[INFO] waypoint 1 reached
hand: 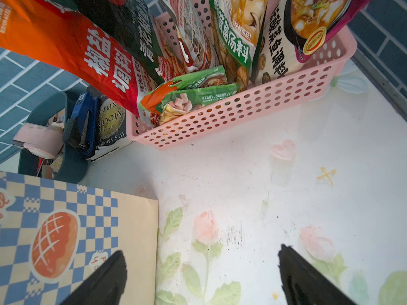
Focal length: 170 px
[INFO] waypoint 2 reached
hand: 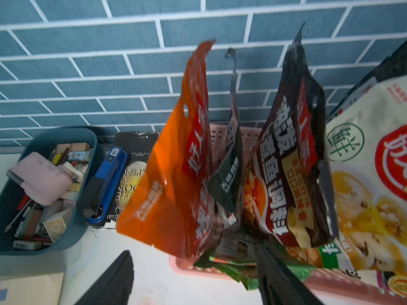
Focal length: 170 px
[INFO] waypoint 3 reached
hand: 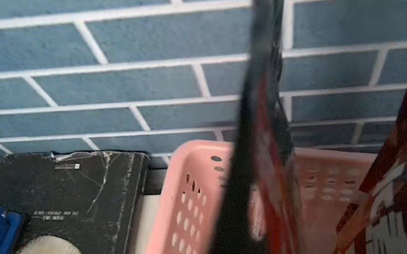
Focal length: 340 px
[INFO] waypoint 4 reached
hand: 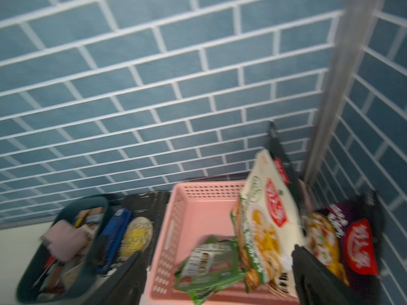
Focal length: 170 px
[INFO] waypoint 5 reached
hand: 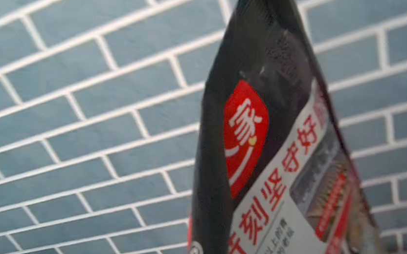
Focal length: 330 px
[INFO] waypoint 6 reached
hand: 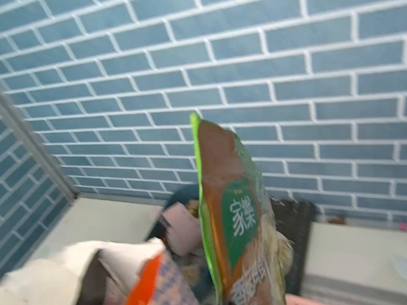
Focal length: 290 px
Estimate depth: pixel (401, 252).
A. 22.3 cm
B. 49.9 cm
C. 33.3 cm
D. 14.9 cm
B
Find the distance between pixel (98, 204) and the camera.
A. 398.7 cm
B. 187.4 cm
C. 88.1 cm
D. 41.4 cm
C
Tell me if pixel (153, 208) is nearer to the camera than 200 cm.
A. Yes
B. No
A
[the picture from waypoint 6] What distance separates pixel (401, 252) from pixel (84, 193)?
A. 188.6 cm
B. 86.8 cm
B
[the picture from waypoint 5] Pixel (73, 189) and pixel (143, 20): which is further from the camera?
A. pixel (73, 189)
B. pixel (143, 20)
A
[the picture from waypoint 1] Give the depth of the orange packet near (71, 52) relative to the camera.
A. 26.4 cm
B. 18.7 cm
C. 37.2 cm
B
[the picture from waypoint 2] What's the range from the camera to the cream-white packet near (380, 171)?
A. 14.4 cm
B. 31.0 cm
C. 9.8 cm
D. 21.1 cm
D
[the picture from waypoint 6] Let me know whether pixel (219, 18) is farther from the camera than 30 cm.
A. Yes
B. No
A
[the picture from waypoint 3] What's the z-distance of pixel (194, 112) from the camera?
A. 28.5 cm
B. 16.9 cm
A
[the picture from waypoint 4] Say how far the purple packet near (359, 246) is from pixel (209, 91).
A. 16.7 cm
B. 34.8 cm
B
